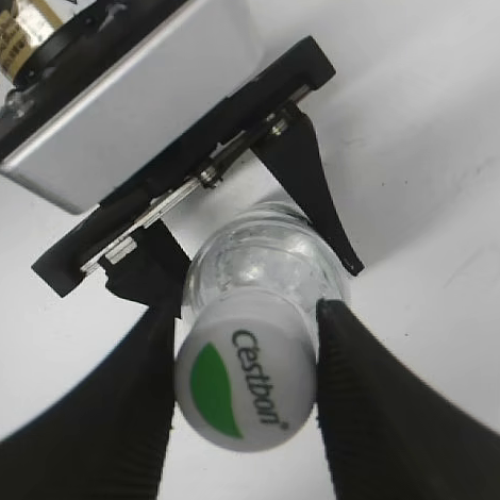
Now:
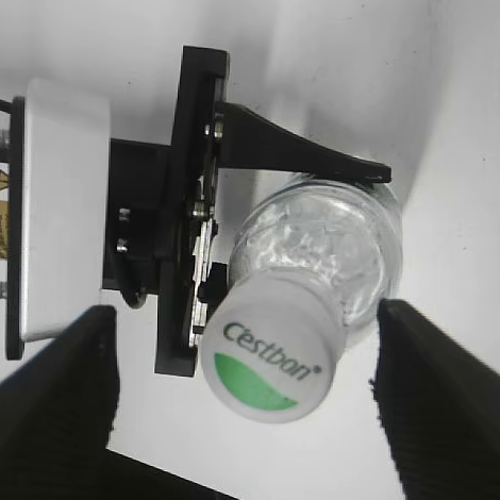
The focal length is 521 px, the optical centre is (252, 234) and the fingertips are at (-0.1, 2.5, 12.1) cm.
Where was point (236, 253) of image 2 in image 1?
[213, 245]
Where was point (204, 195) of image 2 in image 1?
[217, 163]
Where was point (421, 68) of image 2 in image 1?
[421, 202]
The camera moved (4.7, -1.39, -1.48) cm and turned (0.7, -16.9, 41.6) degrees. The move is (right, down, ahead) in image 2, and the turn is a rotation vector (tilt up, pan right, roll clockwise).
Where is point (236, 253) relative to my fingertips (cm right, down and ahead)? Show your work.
In image 1: (213, 245)
Lens distortion: small
Corrected for the turn = (213, 245) rotated by (-0.7, 16.9, -41.6) degrees = (375, 220)
Shift in x = 375 − 236 = 139 px
Pixels from centre = 375 − 252 = 123 px
Depth = (focal length × move right − pixels from centre × move ahead) / shift = (521 × 4.7 − 123 × (-1.48)) / 139 = (2448.7 − (-182.04)) / 139 = 2630.74 / 139 = 18.9 cm
Right of the camera = (x − centre x) × depth / focal length = (236 − 252) × 18.9 / 521 = -0.6 cm
Down from the camera = (y − centre y) × depth / focal length = (253 − 234) × 18.9 / 521 = 0.7 cm
Offset = (right, down, depth) − fingertips = (-0.6, 0.7, 18.9) − (-0.1, 2.5, 12.1) = (-0.5, -1.8, 6.8) cm
Between the fingers? no
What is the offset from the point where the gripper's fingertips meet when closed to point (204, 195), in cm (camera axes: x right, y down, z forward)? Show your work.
In image 1: (217, 163)
Lens distortion: small
Corrected for the turn = (217, 163) rotated by (-0.7, 16.9, -41.6) degrees = (322, 156)
Shift in x = 322 − 204 = 118 px
Pixels from centre = 322 − 252 = 70 px
Depth = (focal length × move right − pixels from centre × move ahead) / shift = (521 × 4.7 − 70 × (-1.48)) / 118 = (2448.7 − (-103.6)) / 118 = 2552.3 / 118 = 21.6 cm
Right of the camera = (x − centre x) × depth / focal length = (204 − 252) × 21.6 / 521 = -2.0 cm
Down from the camera = (y − centre y) × depth / focal length = (195 − 234) × 21.6 / 521 = -1.6 cm
Offset = (right, down, depth) − fingertips = (-2.0, -1.6, 21.6) − (-0.1, 2.5, 12.1) = (-1.9, -4.1, 9.5) cm
Between the fingers? no
